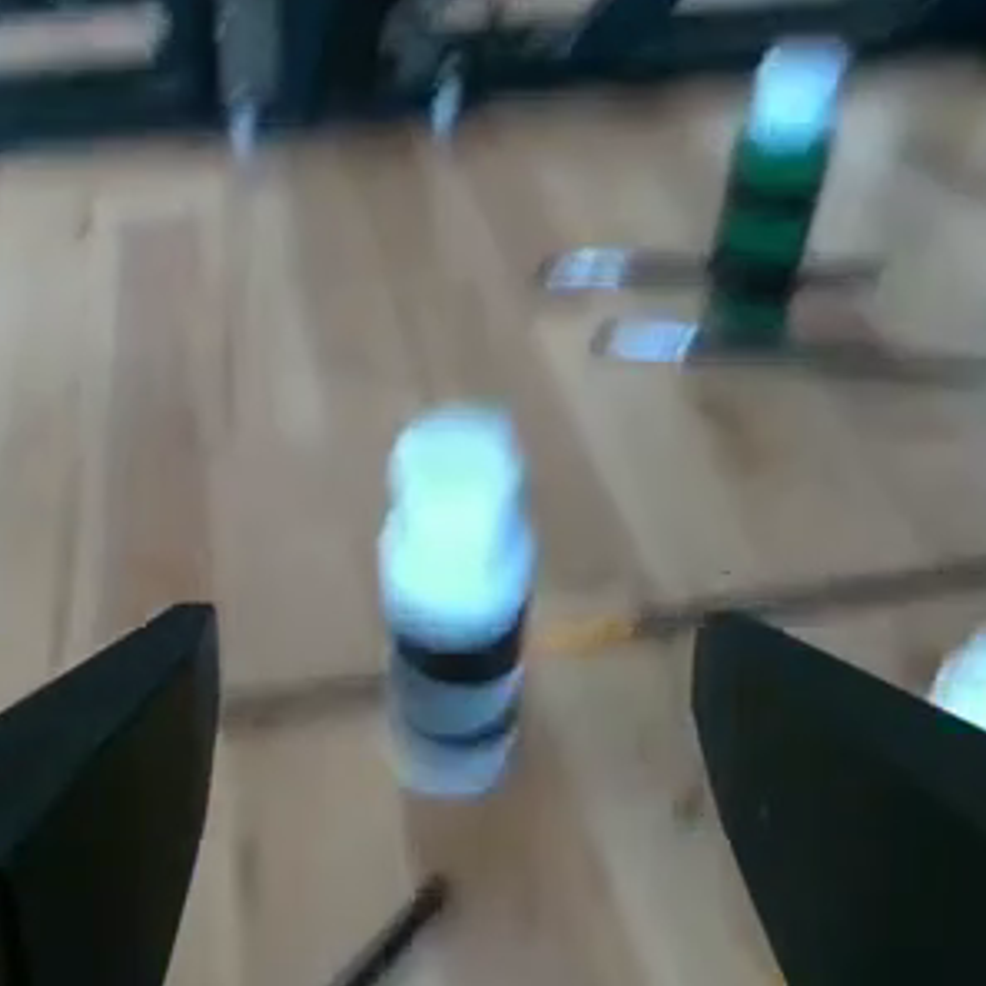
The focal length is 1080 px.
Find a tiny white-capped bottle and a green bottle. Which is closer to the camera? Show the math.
Tiny white-capped bottle: pixel (459, 536), depth ≈ 21.9 cm
Green bottle: pixel (781, 147), depth ≈ 36.6 cm
Comparison: 21.9 < 36.6
Closer: tiny white-capped bottle
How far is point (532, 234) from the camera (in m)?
0.479
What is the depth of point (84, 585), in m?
0.333
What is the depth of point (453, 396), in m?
0.395
